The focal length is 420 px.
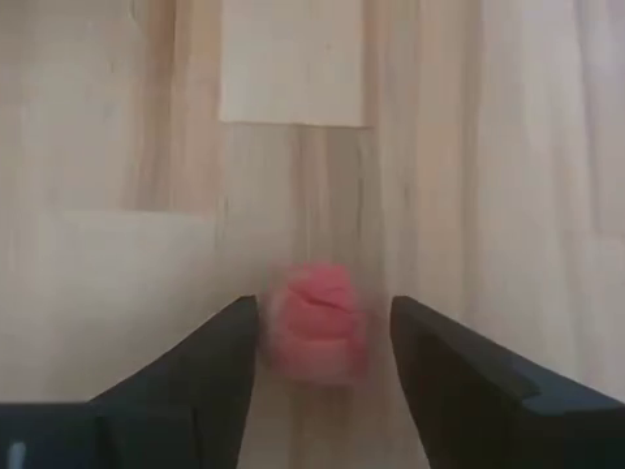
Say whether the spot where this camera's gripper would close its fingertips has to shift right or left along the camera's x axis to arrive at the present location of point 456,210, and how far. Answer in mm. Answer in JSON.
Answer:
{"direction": "right", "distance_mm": 36}

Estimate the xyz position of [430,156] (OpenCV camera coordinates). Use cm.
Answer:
(3.4, -2.2, 12.5)

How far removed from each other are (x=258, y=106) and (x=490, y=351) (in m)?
0.085

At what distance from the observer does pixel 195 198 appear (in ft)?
0.369

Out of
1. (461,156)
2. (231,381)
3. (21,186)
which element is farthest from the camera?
(461,156)

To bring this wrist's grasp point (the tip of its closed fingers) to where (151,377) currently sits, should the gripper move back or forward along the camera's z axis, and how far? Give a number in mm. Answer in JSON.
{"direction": "back", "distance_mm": 47}

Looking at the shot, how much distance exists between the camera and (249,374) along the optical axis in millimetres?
91

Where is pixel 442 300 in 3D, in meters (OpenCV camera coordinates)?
(0.036, 0.018, 0.119)

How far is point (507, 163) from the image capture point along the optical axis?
12.8 centimetres

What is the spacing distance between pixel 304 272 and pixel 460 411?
1.90 inches

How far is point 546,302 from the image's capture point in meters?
0.124

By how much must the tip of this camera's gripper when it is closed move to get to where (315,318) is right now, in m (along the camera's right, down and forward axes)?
(-0.004, 0.001, -0.008)

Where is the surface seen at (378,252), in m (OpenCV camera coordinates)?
(0.018, 0.005, 0.118)

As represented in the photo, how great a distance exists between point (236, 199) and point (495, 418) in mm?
79

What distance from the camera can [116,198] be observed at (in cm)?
10.9

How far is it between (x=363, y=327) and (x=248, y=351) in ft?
0.106

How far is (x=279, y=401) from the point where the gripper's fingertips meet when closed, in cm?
2.7

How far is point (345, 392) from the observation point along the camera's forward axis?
0.111 metres

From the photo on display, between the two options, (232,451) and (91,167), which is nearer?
(232,451)

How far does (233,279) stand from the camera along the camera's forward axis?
111mm

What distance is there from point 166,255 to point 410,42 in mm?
95

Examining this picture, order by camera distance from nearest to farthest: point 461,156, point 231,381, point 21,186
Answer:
point 231,381 → point 21,186 → point 461,156

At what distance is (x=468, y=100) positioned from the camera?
0.129 metres

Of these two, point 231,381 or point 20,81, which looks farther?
point 20,81

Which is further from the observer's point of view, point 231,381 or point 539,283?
point 539,283

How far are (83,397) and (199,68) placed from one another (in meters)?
0.093

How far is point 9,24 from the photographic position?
0.112 m
